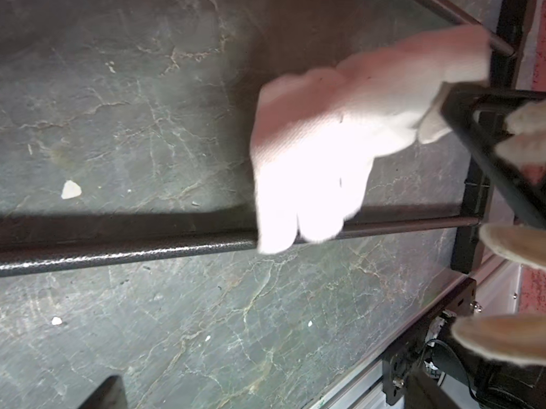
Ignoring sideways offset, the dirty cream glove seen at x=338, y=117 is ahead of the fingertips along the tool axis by 123 mm.
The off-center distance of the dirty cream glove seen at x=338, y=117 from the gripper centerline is 39 mm right.
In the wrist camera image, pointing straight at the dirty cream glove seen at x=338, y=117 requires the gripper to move up.
